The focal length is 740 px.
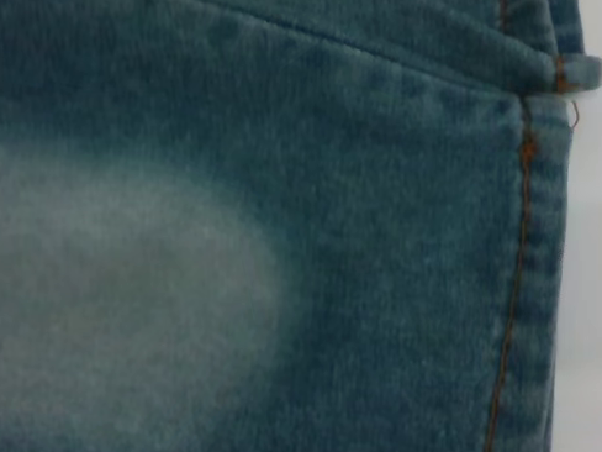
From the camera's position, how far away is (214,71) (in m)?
0.24

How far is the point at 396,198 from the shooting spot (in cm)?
24.2

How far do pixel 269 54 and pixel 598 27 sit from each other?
0.12 metres

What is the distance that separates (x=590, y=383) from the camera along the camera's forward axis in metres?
0.22

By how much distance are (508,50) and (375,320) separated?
98 mm

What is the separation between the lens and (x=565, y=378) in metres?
0.22

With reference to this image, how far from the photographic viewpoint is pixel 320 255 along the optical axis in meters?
0.24

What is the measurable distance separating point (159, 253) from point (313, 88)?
2.87 inches

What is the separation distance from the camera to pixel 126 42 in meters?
0.24

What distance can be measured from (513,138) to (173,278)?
0.390 ft

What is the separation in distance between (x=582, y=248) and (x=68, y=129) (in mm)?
172

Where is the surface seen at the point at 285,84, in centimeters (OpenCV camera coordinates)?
(-0.5, -4.6, 24.4)

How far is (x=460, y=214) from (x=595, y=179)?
0.05m

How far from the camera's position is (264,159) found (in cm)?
24.6

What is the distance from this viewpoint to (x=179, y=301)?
0.23 metres

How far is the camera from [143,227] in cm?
24.3

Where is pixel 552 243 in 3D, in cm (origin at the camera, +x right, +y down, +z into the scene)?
(8.0, 0.6, 23.6)

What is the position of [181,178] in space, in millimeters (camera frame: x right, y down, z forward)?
(-39, -16, 247)
